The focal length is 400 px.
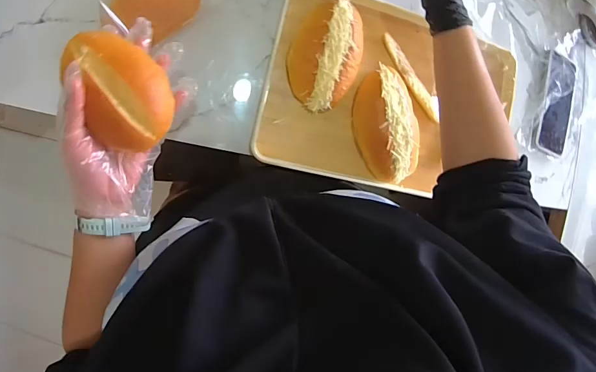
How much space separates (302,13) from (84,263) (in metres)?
0.36

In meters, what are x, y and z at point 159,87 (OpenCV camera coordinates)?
(-0.117, -0.083, 0.316)

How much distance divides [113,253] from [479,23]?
0.52 meters

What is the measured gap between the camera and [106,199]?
32.5 cm

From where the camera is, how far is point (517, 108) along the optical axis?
1.792ft

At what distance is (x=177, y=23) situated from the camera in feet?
1.40

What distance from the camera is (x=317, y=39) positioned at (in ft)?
1.41

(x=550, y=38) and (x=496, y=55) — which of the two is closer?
(x=496, y=55)

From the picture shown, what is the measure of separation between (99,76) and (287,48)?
224 millimetres

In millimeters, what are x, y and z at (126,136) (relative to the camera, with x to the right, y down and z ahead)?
(-145, -40, 313)

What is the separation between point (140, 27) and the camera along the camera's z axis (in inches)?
13.00

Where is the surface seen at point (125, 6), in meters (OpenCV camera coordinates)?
(-0.201, -0.209, 0.400)

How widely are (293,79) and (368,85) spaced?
0.09 meters

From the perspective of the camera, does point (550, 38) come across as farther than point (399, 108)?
Yes

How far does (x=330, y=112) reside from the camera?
0.47 m

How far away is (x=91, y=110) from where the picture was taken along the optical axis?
11.74 inches

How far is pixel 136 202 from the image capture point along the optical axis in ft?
1.14

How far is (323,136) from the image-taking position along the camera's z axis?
485mm

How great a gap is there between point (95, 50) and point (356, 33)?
0.29 m

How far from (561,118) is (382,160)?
1.140 ft
